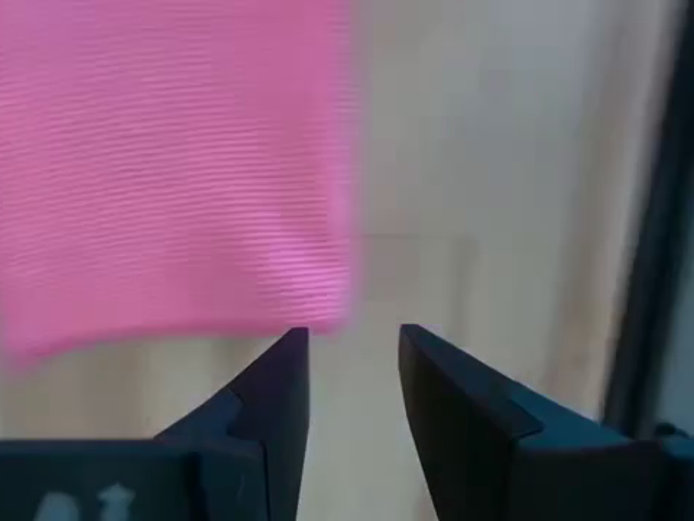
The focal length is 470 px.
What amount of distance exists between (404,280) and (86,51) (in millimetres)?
121

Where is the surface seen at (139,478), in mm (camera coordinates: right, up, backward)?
(-16, -17, -34)

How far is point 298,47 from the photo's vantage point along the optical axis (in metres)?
0.136

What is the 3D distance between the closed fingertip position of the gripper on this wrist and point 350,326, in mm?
57

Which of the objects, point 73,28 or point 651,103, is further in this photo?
point 651,103

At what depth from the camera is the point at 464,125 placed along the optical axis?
0.500 ft

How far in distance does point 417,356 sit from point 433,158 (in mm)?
82

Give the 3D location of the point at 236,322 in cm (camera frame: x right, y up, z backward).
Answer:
(-3.6, -2.0, -14.8)

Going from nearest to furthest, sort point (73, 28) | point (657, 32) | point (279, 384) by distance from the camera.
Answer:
point (279, 384) < point (73, 28) < point (657, 32)

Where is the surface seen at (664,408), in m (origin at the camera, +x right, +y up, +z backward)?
(0.117, -0.055, -0.182)

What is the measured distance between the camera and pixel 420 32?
0.144m

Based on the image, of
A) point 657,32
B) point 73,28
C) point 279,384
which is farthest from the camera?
point 657,32

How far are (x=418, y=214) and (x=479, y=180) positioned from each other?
2.2cm

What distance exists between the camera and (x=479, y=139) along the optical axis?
0.154m

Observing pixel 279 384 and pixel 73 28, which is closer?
pixel 279 384

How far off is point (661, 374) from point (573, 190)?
0.256ft

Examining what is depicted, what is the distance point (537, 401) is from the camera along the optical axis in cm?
7.1

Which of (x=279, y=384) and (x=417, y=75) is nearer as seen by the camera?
(x=279, y=384)

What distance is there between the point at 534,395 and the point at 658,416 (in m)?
0.146

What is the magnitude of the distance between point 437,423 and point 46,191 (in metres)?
0.128

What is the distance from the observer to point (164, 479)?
3.4 centimetres

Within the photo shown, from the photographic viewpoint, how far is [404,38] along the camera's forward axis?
0.145 meters

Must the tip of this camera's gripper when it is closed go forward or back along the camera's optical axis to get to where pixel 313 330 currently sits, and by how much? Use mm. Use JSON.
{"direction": "forward", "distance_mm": 40}

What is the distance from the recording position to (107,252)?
140 millimetres

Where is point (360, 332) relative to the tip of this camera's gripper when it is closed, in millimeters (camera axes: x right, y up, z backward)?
(4, -5, -58)

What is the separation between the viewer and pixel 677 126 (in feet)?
0.517

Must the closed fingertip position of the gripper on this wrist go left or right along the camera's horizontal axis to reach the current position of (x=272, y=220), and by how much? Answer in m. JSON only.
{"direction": "left", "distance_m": 0.024}
